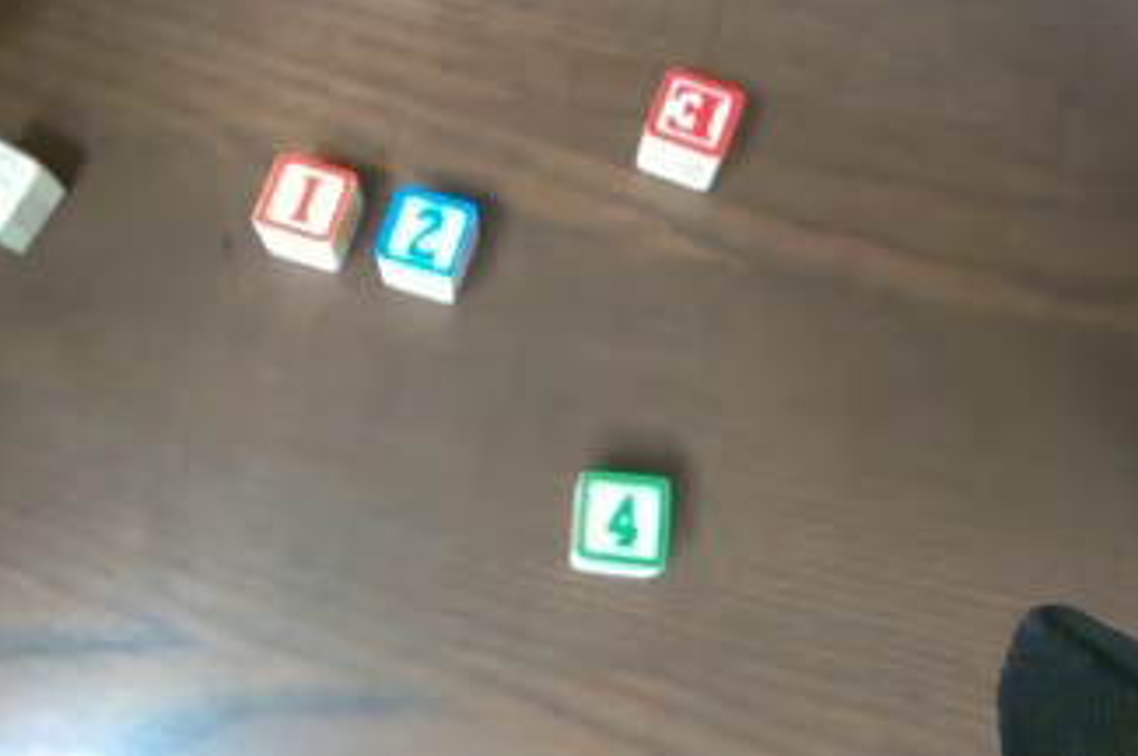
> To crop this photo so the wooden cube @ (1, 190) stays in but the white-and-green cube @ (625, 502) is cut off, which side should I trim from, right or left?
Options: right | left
right
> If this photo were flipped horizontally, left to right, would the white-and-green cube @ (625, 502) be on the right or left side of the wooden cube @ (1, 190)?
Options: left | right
left
